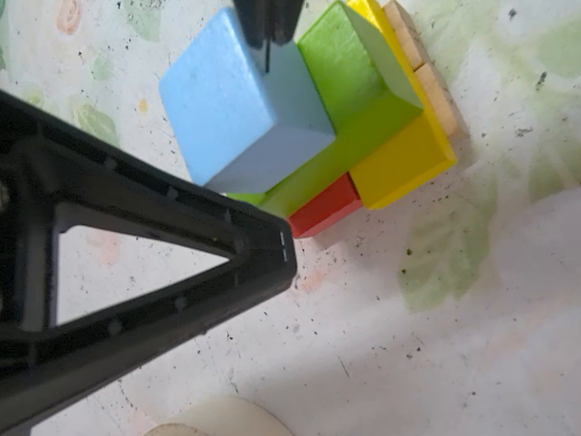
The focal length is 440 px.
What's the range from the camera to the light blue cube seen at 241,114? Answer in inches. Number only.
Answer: 4.1
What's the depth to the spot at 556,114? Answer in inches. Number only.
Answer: 5.8
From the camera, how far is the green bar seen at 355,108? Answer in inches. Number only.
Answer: 4.7
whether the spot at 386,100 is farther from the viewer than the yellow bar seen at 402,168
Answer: no
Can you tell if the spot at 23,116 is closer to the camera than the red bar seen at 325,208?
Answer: yes
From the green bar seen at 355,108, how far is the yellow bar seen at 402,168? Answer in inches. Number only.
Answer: 1.3
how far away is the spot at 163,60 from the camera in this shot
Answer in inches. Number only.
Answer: 9.8
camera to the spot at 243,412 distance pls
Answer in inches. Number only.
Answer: 8.3
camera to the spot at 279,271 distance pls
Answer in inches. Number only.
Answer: 4.3
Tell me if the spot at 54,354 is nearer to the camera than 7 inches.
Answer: yes
